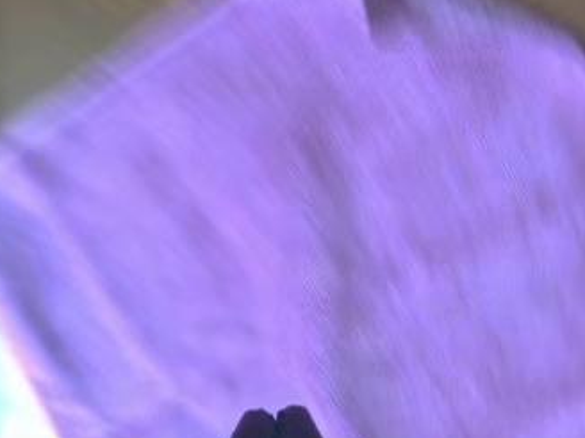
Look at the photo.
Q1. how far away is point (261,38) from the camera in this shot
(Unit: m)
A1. approximately 0.279 m

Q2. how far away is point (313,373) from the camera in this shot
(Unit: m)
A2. approximately 0.271 m

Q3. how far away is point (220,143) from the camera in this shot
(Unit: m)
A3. approximately 0.280 m

